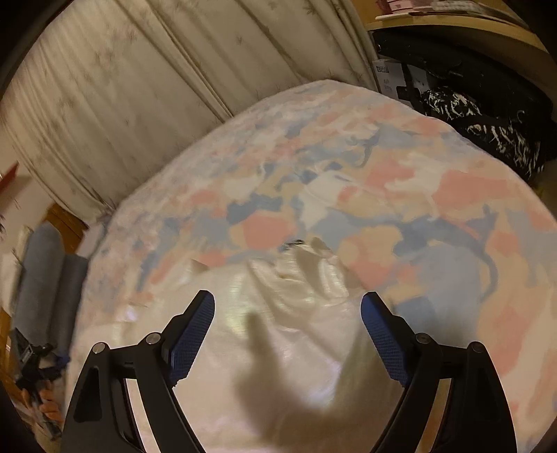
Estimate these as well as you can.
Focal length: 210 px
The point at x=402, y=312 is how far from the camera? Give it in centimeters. It's roughly 20.0 centimeters from the lens.
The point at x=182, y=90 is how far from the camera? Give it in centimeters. It's roughly 102.2 centimeters from the lens.
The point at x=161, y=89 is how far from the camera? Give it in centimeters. It's roughly 97.4 centimeters from the lens.
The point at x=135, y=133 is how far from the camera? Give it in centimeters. It's roughly 111.8 centimeters from the lens.
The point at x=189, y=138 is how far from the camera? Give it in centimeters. It's roughly 123.6 centimeters from the lens.
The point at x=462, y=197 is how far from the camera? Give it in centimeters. It's roughly 23.9 centimeters from the lens.
